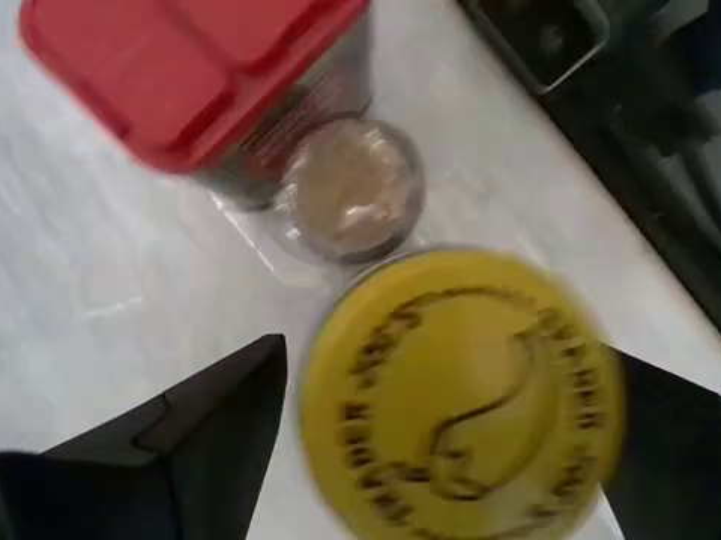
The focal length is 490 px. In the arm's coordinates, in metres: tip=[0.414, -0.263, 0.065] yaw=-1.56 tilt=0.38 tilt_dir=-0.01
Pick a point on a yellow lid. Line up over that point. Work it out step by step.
Yellow lid: pixel (463, 389)
Going straight down, the gripper lands at: (429, 358)
Offset right in the image ~ 0.001 m
Offset up in the image ~ 0.002 m
Image right, in the arm's axes = (cos(yaw), sin(yaw)) = (cos(-1.56), sin(-1.56)) = (0.011, -1.000)
Image up, in the arm's axes = (-sin(yaw), cos(yaw)) = (1.000, 0.011)
Move = offset right * image right + offset up * image up = 0.001 * (0.011, -1.000) + 0.002 * (1.000, 0.011) = (0.002, -0.001) m
Goal = tip + move = (0.414, -0.263) + (0.002, -0.001) = (0.416, -0.264) m
Length of the move = sqrt(0.002**2 + (-0.001)**2) = 0.002 m
Lined up to begin with (within 0.02 m)? 0.002 < 0.02, so yes
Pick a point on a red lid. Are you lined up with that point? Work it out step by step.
Red lid: pixel (179, 66)
Going straight down, the gripper lands at: (429, 358)
Offset right in the image ~ -0.051 m
Offset up in the image ~ 0.060 m
Image right, in the arm's axes = (cos(yaw), sin(yaw)) = (cos(-1.56), sin(-1.56)) = (0.011, -1.000)
Image up, in the arm's axes = (-sin(yaw), cos(yaw)) = (1.000, 0.011)
Move = offset right * image right + offset up * image up = -0.051 * (0.011, -1.000) + 0.060 * (1.000, 0.011) = (0.059, 0.052) m
Goal = tip + move = (0.414, -0.263) + (0.059, 0.052) = (0.473, -0.211) m
Length of the move = sqrt(0.059**2 + 0.052**2) = 0.079 m
Lined up (within 0.02 m)? 0.079 >= 0.02, so no
